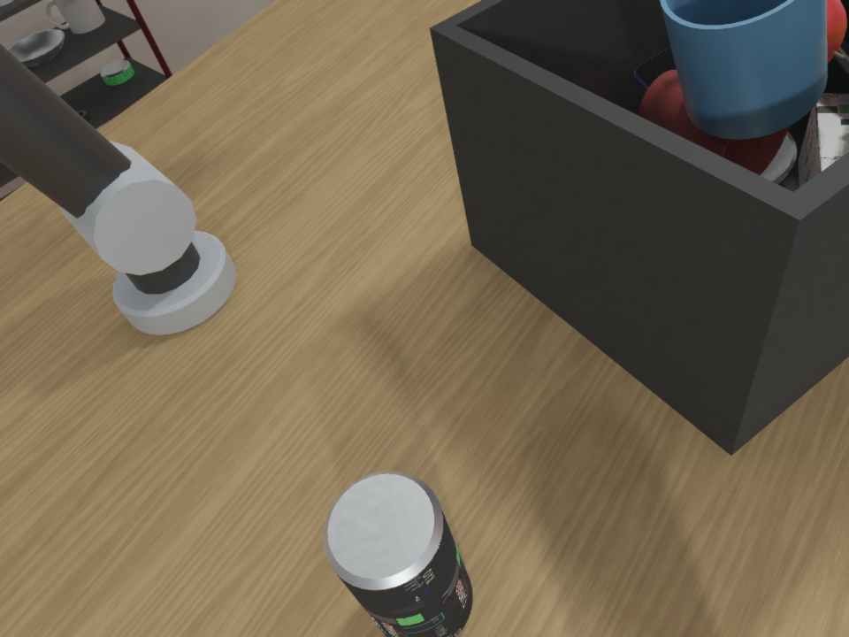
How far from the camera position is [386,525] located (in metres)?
0.362

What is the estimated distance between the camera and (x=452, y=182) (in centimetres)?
73.0

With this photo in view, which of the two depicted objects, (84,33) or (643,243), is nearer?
(643,243)

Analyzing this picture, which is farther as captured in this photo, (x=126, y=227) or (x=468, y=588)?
(x=126, y=227)

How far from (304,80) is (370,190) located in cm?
27.9

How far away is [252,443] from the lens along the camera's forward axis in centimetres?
56.2

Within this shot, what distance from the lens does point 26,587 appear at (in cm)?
51.8

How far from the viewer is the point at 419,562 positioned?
347 mm

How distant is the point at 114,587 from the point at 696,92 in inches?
20.95

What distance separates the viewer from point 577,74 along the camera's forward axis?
59.3 cm

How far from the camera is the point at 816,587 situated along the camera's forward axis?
0.415 m

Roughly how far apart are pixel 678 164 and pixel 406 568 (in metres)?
0.251

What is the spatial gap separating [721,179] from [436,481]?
28.9 cm

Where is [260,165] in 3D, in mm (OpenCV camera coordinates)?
(-196, -182, 820)

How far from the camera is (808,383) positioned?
1.598 feet

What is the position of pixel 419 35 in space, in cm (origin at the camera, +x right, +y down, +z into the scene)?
(-0.7, -39.1, 95.1)

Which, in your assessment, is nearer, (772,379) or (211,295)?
(772,379)

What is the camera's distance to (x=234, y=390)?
1.977 feet

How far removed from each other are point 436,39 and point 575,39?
0.452ft

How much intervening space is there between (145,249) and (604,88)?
43.2 cm

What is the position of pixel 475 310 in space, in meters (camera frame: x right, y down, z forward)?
(0.045, -0.007, 0.609)

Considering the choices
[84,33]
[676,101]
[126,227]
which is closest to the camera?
[676,101]

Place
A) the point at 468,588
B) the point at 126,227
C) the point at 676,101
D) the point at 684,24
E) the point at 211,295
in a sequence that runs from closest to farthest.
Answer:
1. the point at 684,24
2. the point at 468,588
3. the point at 676,101
4. the point at 126,227
5. the point at 211,295
